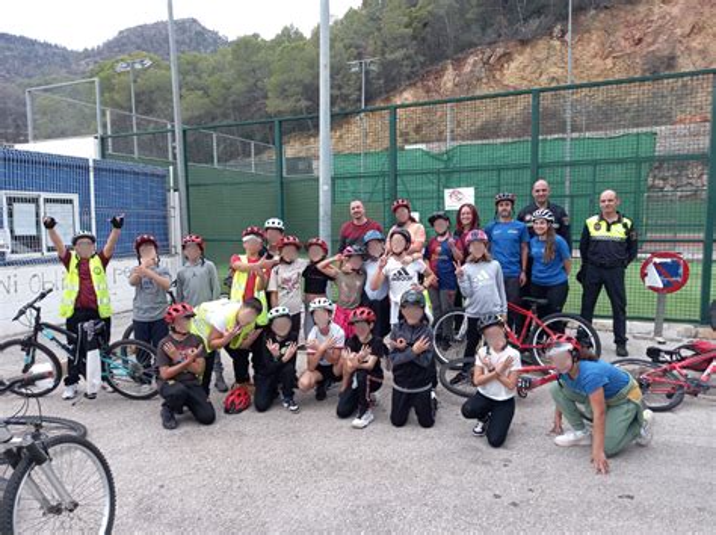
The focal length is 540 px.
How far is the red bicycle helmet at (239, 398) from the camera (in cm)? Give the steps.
Opposite edges: (237, 385), (237, 413)
Actual size: about 26.3 cm
Size in the image = 413 - 385 = 28 px
Depth = focal length * actual size / size in the image = 540 * 26.3 / 28 = 507.2 cm
